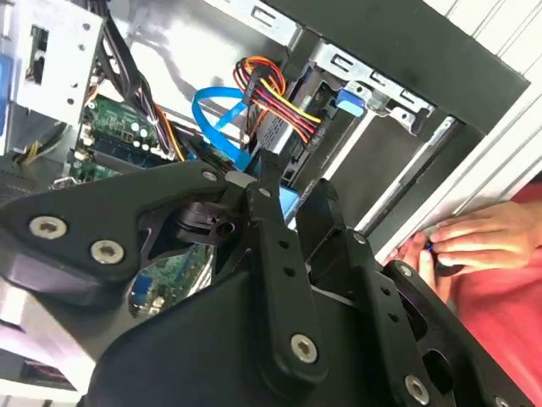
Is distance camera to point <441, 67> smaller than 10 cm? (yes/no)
No.
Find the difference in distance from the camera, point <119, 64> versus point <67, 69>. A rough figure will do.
~4 cm.
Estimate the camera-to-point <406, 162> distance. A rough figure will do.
~22 cm.
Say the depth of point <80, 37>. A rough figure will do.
~16 cm.
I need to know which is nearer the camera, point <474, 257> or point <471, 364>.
Point <471, 364>.
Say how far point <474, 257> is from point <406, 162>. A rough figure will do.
~30 cm.
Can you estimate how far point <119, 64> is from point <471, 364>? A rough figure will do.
~23 cm.
